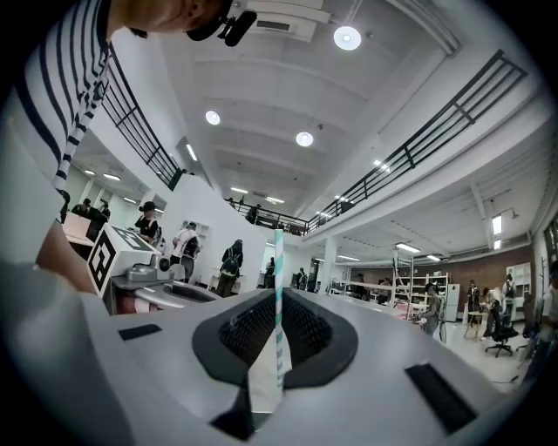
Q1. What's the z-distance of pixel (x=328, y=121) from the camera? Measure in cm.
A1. 372.6 centimeters

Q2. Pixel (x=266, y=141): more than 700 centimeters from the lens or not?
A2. No

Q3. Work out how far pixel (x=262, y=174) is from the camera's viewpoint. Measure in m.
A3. 7.115 meters

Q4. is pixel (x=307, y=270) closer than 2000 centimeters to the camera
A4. Yes

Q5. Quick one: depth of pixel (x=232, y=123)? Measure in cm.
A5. 449.2 centimeters

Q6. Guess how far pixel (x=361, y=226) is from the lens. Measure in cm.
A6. 260.1 centimeters

